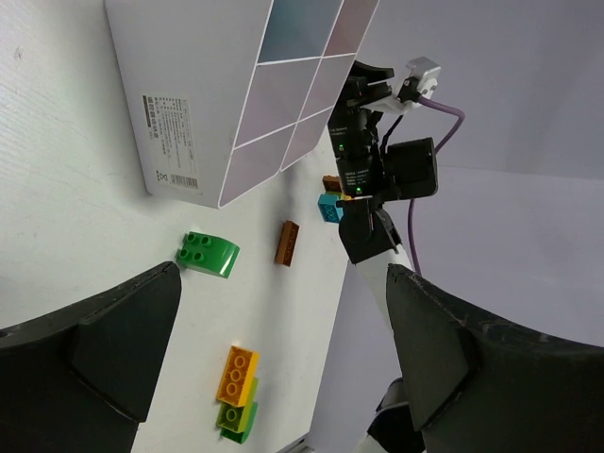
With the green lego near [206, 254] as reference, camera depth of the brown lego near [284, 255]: farther.
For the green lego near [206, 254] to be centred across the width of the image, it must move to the right.
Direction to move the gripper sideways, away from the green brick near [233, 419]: right.
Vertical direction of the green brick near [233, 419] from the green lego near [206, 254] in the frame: down
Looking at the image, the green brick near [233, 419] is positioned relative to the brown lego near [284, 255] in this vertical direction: down.
